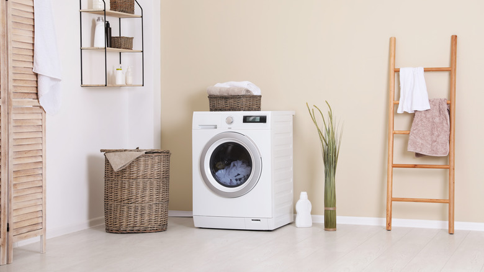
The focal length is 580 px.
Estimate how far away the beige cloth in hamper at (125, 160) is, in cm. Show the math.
Endpoints: (105, 154), (145, 151)
Actual span ≈ 26.4 cm
Span in the image = √((145 − 105)² + (154 − 151)²) = 40 px
Distance = focal length × actual span / span in the image = 580 × 26.4 / 40 = 382.8 cm
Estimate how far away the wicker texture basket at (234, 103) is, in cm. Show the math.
Endpoints: (208, 103), (261, 103)
Actual span ≈ 36.3 cm
Span in the image = 261 − 208 = 53 px
Distance = focal length × actual span / span in the image = 580 × 36.3 / 53 = 397.2 cm
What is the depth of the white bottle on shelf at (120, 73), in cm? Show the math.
Endpoints: (119, 64), (120, 85)
Actual span ≈ 15.2 cm
Span in the image = √((120 − 119)² + (85 − 64)²) = 21 px
Distance = focal length × actual span / span in the image = 580 × 15.2 / 21 = 419.8 cm
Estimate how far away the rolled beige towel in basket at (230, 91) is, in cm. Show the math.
Endpoints: (206, 90), (252, 92)
Actual span ≈ 31.3 cm
Span in the image = √((252 − 206)² + (92 − 90)²) = 46 px
Distance = focal length × actual span / span in the image = 580 × 31.3 / 46 = 394.7 cm
